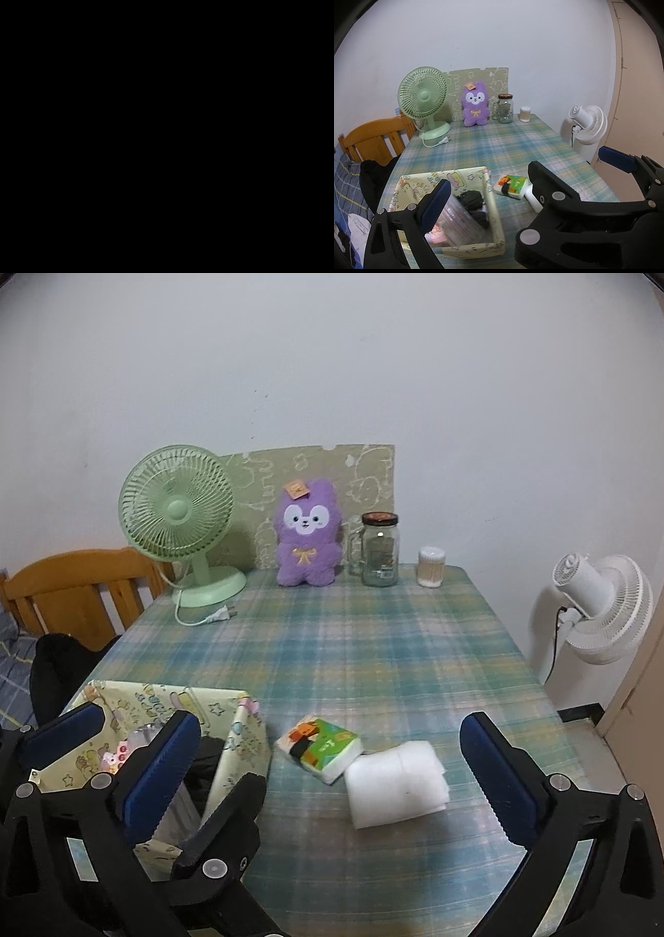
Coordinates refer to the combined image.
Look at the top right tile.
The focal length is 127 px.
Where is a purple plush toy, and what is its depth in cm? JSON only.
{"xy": [475, 104], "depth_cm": 57.8}
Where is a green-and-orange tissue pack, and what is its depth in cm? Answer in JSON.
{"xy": [511, 185], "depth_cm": 28.2}
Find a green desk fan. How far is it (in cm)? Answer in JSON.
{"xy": [424, 99], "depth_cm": 39.8}
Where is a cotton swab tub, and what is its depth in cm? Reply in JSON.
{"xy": [525, 114], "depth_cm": 64.0}
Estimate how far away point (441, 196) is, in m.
0.089
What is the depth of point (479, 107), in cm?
58.8
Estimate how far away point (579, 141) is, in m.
0.753
